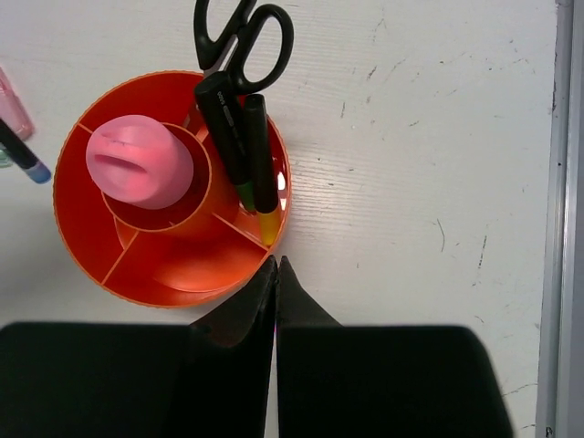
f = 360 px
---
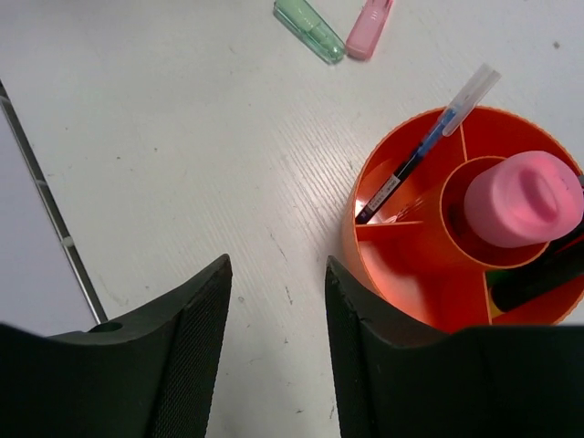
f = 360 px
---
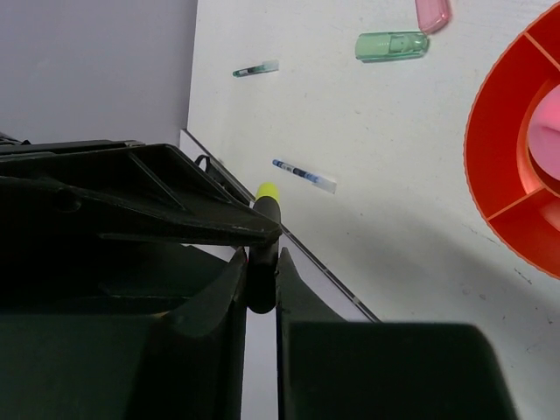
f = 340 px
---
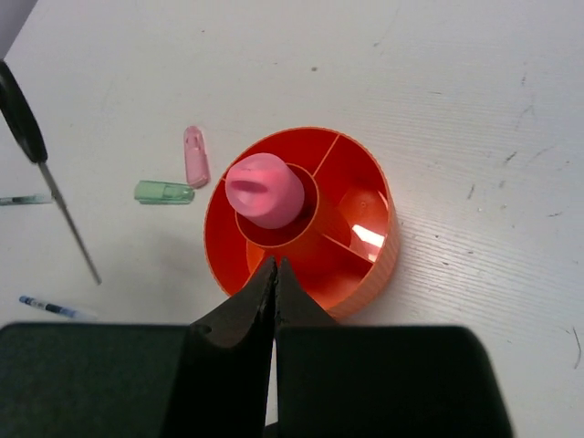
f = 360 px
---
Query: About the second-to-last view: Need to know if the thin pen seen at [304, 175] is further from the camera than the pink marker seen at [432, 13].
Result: Yes.
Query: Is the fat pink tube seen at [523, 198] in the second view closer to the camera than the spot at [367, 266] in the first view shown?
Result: Yes.
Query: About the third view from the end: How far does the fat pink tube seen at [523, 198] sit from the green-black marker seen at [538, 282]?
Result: Approximately 8.6 cm.
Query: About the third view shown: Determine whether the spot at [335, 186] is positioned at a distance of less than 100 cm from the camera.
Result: Yes.
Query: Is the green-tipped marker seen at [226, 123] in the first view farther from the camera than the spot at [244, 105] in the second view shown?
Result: No.
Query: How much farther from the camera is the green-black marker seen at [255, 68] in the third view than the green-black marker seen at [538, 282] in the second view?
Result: 36.2 cm.
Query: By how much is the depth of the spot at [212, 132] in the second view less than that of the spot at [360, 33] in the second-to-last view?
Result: 5.8 cm.
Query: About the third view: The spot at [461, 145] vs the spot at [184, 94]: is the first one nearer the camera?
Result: Yes.
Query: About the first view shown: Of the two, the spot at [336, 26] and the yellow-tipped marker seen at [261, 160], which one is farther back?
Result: The spot at [336, 26].
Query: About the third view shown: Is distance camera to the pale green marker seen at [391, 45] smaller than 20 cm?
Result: No.
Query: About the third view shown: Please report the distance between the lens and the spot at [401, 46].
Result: Approximately 33.5 cm.
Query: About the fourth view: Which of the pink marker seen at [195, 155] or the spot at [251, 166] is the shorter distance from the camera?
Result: The spot at [251, 166].
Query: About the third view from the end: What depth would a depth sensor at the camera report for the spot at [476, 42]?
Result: Approximately 33.9 cm.
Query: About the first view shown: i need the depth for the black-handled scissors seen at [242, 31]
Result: Approximately 19.7 cm.
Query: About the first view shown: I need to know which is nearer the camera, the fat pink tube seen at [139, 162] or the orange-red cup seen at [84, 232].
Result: The fat pink tube.
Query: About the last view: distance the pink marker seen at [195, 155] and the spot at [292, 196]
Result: Approximately 25.7 cm.
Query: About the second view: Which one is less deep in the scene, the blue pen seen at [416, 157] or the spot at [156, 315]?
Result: The spot at [156, 315].
